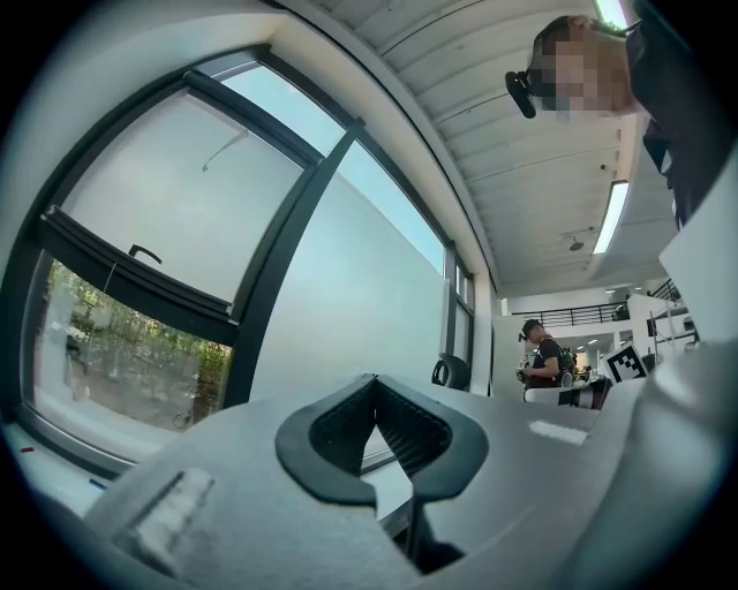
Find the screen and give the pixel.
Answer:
(151,186)

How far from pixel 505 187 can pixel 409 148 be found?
114.9cm

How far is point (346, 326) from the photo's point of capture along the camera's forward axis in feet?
2.692

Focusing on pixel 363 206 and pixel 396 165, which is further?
pixel 396 165

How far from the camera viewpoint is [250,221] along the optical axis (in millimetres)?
559

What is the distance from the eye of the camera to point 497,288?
311.7cm

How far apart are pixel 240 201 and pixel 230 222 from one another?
0.331 ft

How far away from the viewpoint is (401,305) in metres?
1.177

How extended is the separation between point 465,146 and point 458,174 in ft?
0.928

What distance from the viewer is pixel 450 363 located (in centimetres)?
60.7

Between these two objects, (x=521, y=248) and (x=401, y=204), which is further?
(x=521, y=248)

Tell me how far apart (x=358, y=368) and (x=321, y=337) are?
0.275 m

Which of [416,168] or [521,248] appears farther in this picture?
[521,248]

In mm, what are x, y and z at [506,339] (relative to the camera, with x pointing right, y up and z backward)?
(1773, -645, -1878)

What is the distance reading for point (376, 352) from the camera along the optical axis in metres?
0.948

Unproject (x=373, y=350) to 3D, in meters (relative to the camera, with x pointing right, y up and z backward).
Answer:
(0.015, -0.337, -0.929)

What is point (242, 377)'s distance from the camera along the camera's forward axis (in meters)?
0.414

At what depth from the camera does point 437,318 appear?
1.605 meters
